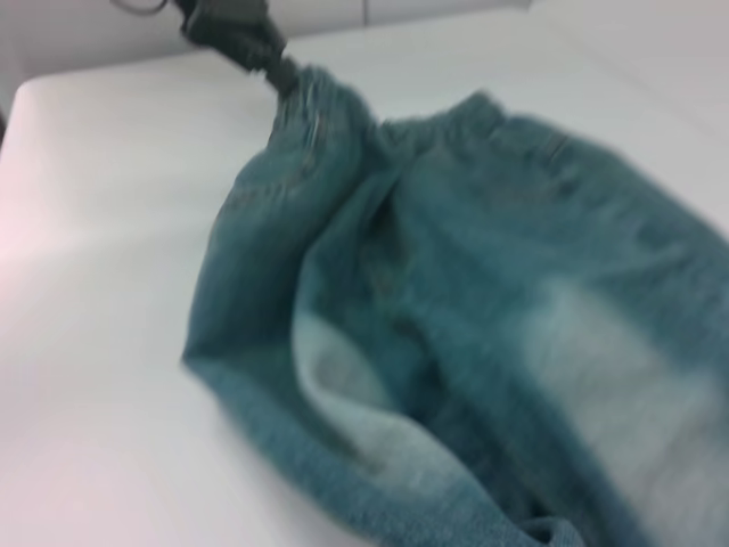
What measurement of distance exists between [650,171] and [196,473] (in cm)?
42.0

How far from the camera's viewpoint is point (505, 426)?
339 millimetres

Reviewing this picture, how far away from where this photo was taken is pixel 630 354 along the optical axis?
1.225ft

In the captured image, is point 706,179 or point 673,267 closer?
point 673,267

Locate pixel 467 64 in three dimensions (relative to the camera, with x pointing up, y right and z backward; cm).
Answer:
(23.1, 10.5, -76.1)

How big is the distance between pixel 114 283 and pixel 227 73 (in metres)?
0.380

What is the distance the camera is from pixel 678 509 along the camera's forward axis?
1.020 ft

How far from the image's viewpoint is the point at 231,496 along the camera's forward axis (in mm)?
340

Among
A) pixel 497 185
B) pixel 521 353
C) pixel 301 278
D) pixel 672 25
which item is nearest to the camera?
pixel 521 353

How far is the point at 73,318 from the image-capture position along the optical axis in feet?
1.490

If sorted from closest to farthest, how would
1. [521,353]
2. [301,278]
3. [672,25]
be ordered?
1. [521,353]
2. [301,278]
3. [672,25]

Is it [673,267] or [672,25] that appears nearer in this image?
[673,267]

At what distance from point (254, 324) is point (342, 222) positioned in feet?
0.322

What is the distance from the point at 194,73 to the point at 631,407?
0.625m

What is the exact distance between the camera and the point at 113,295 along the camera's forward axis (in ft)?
1.548

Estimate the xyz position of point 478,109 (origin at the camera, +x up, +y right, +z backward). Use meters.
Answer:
(0.139, 0.090, -0.582)

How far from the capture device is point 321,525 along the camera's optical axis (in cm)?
32.5

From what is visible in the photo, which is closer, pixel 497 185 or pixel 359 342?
pixel 359 342

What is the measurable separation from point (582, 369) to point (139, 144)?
47.1cm

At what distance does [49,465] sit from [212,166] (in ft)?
1.049

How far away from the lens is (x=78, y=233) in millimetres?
535

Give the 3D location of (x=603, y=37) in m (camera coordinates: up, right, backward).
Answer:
(0.271, 0.263, -0.793)

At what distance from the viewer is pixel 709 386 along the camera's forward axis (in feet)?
1.183
